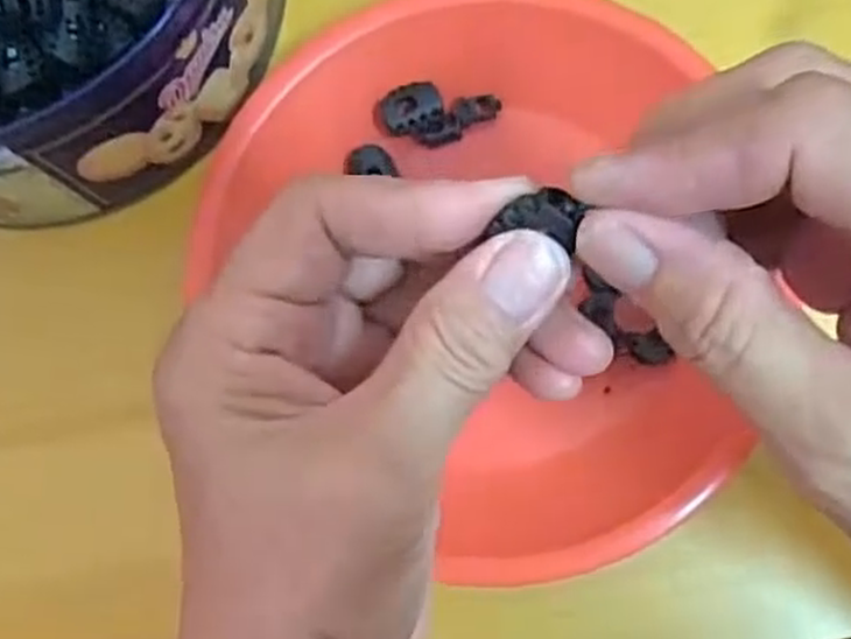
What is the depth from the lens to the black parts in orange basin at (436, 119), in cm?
32.8
